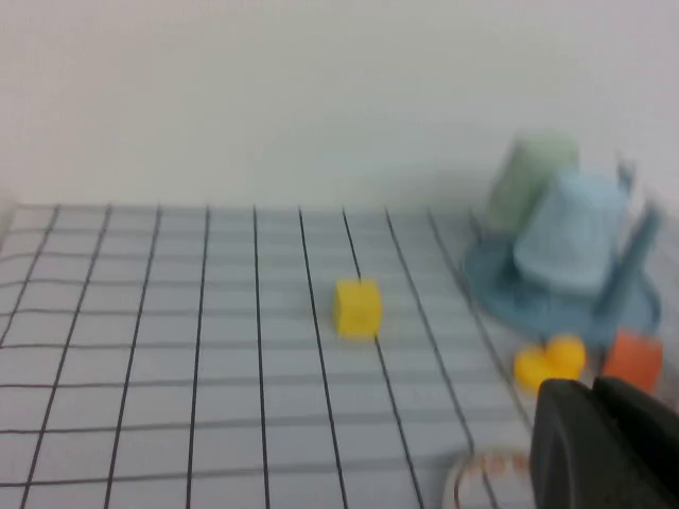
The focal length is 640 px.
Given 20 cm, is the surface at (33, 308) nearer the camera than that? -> no
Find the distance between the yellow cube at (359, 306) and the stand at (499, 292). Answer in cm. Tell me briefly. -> Estimated: 17.5 cm.
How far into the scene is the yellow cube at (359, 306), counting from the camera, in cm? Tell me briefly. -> About 52.7 cm from the camera.
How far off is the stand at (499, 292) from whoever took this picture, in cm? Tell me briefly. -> 63.3 cm, roughly.
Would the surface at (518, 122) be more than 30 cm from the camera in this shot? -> yes
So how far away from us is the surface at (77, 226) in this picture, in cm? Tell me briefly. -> The camera is 63.7 cm from the surface at (77, 226).
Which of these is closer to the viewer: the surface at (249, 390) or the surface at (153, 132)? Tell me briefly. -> It looks like the surface at (249, 390) is nearer.
